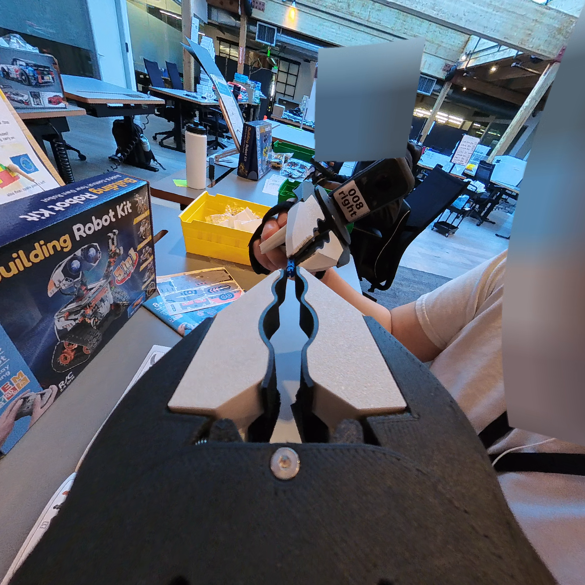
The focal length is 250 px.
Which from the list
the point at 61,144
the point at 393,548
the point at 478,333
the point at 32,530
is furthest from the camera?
the point at 61,144

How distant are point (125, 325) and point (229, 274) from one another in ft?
0.828

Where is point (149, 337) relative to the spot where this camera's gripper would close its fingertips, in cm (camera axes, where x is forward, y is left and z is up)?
(27.7, 25.1, -9.3)

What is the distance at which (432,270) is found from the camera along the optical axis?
2.671 metres

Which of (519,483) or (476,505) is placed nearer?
(476,505)

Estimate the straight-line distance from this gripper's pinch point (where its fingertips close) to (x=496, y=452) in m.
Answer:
0.311

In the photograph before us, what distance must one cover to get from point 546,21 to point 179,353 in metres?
7.990

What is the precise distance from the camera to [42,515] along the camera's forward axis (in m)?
0.236

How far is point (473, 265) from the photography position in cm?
305.0

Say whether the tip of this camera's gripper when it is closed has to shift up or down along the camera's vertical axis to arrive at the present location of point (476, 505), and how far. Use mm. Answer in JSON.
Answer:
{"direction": "down", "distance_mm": 55}

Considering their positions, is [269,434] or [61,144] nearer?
[269,434]

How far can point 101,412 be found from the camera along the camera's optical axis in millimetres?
326

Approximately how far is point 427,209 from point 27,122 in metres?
2.341

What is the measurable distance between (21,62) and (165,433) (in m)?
2.340

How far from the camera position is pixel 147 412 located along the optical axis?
2.50 inches

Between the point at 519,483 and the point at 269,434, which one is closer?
the point at 519,483

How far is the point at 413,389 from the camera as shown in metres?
0.069

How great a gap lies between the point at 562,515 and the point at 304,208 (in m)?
0.340

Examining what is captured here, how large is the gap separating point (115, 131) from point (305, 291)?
3.754 m

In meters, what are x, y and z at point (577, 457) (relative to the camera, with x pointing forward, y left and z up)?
(0.214, -0.249, -0.144)

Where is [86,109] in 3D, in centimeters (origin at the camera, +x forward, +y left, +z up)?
(185.0, 155.6, 137.7)

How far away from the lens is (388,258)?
134.8 cm

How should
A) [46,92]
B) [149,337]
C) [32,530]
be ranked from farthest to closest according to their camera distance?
1. [46,92]
2. [149,337]
3. [32,530]

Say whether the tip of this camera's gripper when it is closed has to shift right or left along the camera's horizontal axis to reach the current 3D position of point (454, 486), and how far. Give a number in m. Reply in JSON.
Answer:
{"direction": "right", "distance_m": 0.033}

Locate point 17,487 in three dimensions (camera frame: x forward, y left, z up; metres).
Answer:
(0.256, 0.287, -0.203)

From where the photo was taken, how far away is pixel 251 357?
0.258 feet

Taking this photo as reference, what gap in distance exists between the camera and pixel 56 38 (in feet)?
12.619
